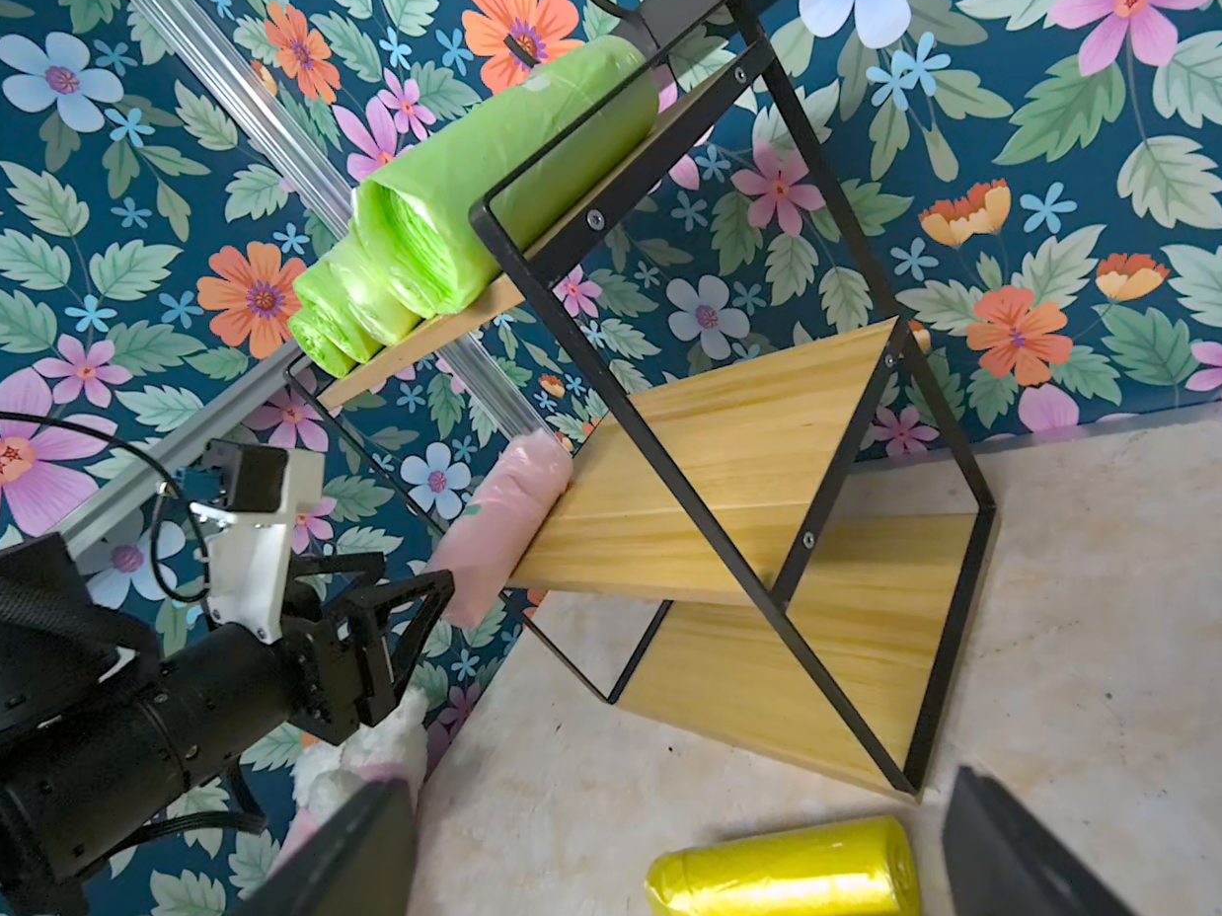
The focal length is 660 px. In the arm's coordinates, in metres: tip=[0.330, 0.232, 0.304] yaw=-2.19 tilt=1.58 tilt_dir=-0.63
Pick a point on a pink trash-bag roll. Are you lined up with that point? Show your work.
Pink trash-bag roll: at (482, 547)
Spot straight below the gripper: below the picture
Offset right in the picture ≈ -0.201 m
Offset up in the picture ≈ 0.315 m
Picture right, in the arm's axes = (cos(yaw), sin(yaw)) = (cos(-2.19), sin(-2.19)) = (-0.580, -0.814)
Picture up, in the arm's axes = (-sin(yaw), cos(yaw)) = (0.814, -0.580)
Move = offset right × picture right + offset up × picture up = -0.201 × (-0.580, -0.814) + 0.315 × (0.814, -0.580) = (0.373, -0.019) m
Target = tip + move = (0.330, 0.232) + (0.373, -0.019) = (0.703, 0.213) m
Distance to move = √(0.373² + (-0.019)²) = 0.373 m
Lined up (within 0.02 m)? 0.373 ≥ 0.02, so no
